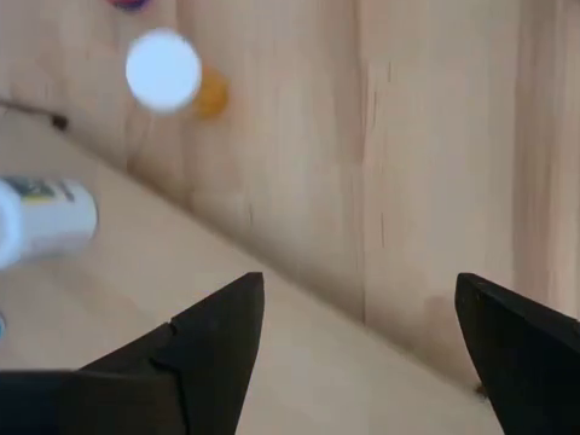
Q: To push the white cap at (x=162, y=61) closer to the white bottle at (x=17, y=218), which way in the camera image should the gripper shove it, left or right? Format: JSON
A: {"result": "left"}
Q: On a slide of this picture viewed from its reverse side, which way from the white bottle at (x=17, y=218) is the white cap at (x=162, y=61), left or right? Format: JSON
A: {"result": "left"}
